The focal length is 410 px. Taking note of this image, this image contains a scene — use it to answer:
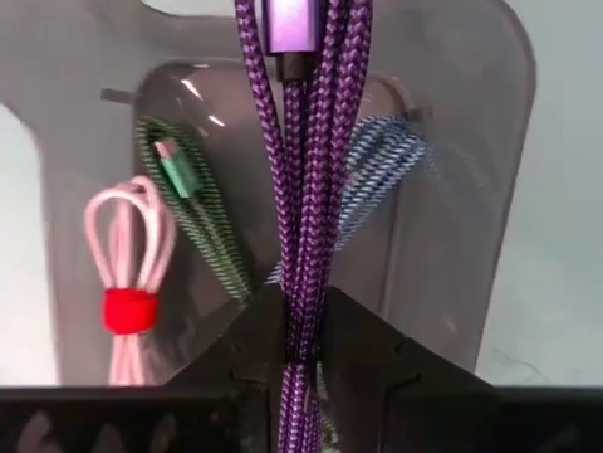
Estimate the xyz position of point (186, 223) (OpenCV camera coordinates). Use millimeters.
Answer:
(-47, -1, 163)

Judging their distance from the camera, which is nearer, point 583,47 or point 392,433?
point 392,433

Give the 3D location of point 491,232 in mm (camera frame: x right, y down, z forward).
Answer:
(78, 2, 175)

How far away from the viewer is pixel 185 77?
17.0 cm

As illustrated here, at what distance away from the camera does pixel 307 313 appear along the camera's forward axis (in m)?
0.091

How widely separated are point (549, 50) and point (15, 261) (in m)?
0.253

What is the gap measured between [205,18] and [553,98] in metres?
0.139

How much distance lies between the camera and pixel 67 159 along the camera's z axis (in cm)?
18.0

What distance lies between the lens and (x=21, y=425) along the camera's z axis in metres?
0.032

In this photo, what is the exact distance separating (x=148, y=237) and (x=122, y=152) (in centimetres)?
5.0

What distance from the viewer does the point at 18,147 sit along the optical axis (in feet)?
0.591

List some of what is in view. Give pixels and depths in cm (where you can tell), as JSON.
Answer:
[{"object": "dark purple USB-C cable", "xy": [298, 150]}, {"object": "red tie", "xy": [130, 311]}, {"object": "green cable", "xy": [194, 215]}, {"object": "teal cable", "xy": [377, 176]}, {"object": "plug", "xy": [287, 19], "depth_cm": 8.0}]

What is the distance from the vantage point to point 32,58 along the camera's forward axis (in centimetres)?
17.0

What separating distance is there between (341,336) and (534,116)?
132mm

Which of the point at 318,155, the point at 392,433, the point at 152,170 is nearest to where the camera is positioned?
the point at 392,433

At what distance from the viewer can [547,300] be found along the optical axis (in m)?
0.177

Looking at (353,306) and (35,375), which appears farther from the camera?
(35,375)

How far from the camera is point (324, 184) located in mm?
86
